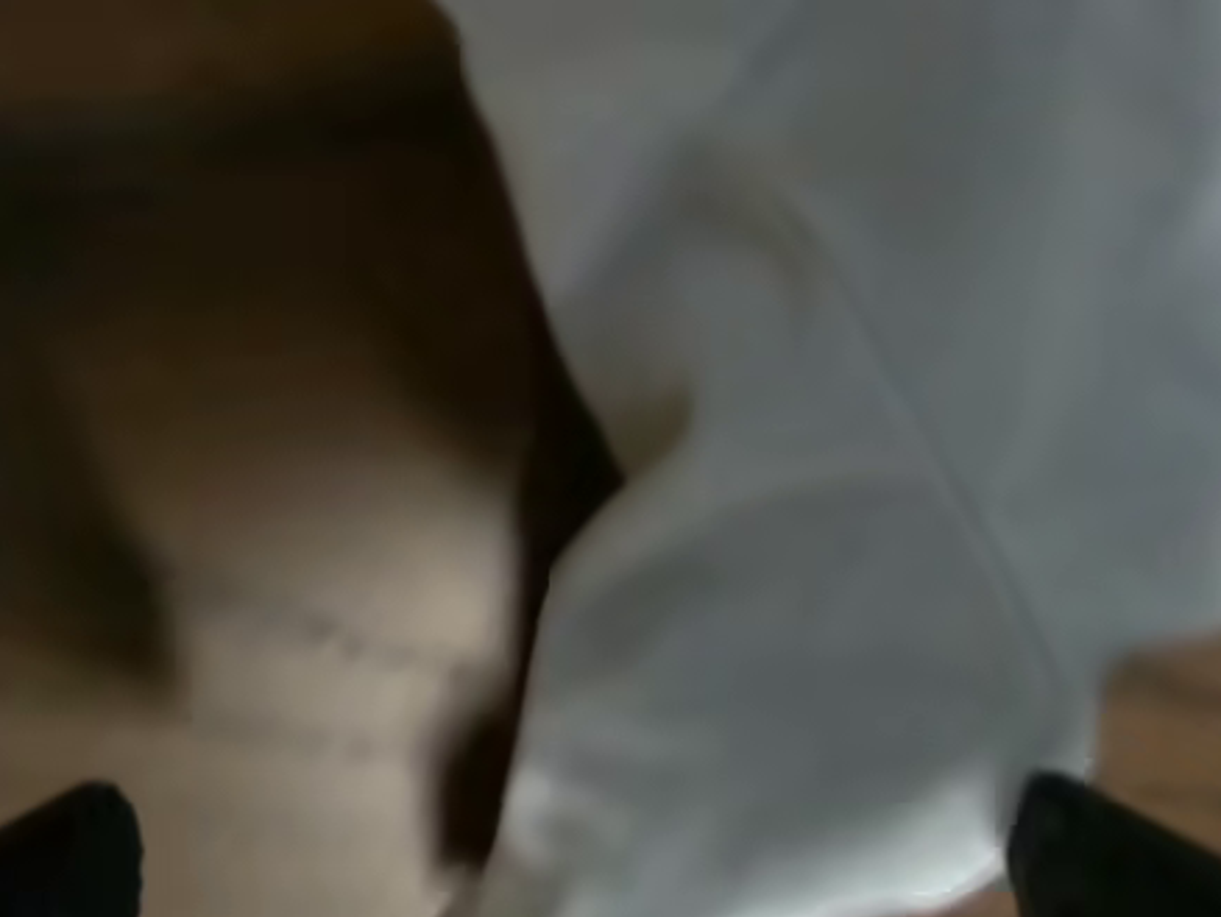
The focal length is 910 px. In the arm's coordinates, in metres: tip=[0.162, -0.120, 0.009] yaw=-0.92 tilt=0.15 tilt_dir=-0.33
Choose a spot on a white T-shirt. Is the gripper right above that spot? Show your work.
White T-shirt: at (910, 419)
Where the gripper would land: (534, 740)
Offset right in the image ≈ 0.043 m
Offset up in the image ≈ 0.037 m
Image right, in the arm's axes = (cos(yaw), sin(yaw)) = (cos(-0.92), sin(-0.92)) = (0.606, -0.796)
Image up, in the arm's axes = (-sin(yaw), cos(yaw)) = (0.796, 0.606)
Move = offset right · image right + offset up · image up = 0.043 · (0.606, -0.796) + 0.037 · (0.796, 0.606) = (0.056, -0.012) m
New position = tip + move = (0.162, -0.120) + (0.056, -0.012) = (0.218, -0.132) m
Length of the move = √(0.056² + (-0.012)²) = 0.057 m
Lined up (within 0.02 m)? 0.057 ≥ 0.02, so no
